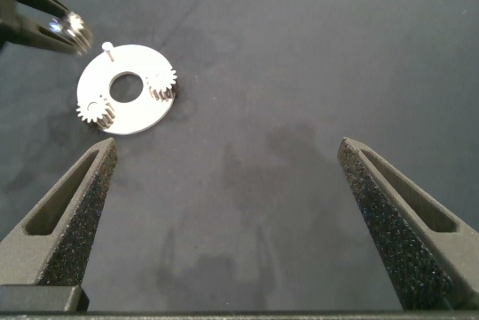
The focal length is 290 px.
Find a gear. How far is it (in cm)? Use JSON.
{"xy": [97, 110], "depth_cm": 35.9}
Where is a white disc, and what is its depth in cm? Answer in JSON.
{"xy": [138, 60], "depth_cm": 41.0}
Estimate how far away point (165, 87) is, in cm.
37.5
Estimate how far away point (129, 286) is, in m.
0.328
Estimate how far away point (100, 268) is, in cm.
33.6
